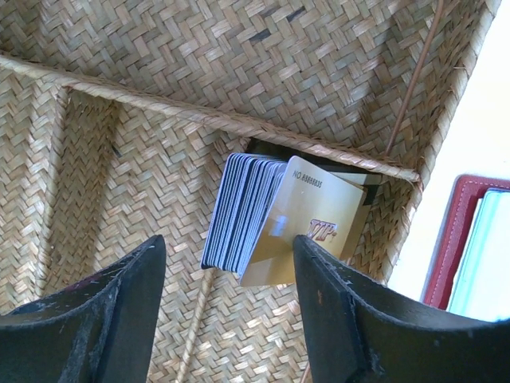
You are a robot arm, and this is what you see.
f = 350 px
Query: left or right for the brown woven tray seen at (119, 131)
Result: left
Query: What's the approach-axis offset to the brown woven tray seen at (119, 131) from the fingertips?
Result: roughly 89 mm
